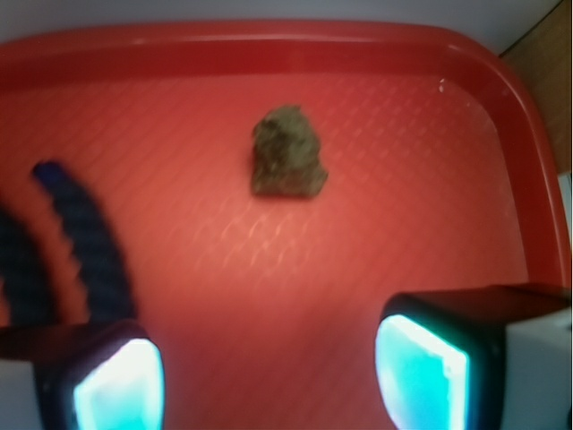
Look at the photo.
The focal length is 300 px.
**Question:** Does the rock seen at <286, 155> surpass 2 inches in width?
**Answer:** No

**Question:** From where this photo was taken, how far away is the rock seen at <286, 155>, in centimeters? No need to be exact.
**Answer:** 11

